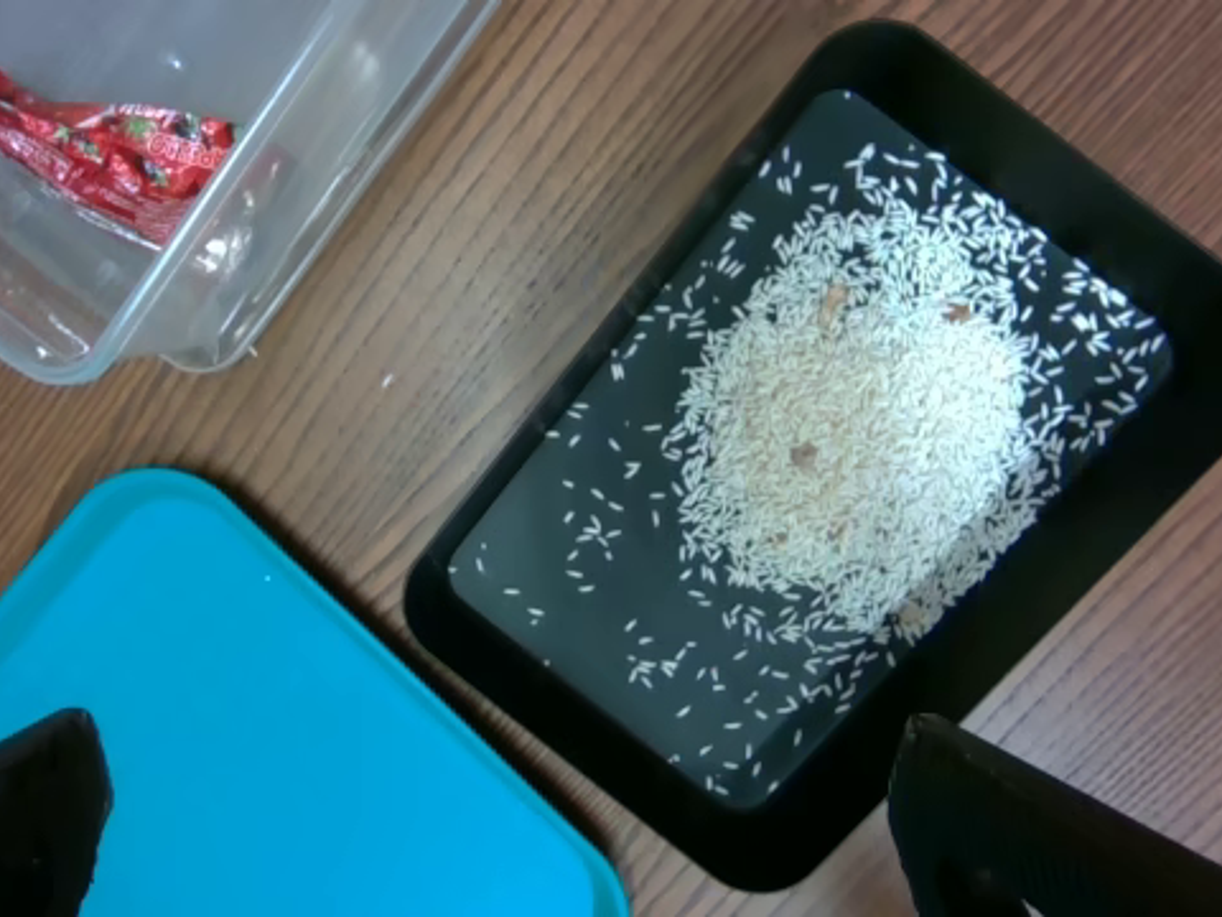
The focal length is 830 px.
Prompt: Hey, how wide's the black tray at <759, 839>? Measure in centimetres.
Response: 19.7 cm

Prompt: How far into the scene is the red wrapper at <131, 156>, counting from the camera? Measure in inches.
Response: 12.6 in

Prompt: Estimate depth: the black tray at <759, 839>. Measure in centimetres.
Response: 33.5 cm

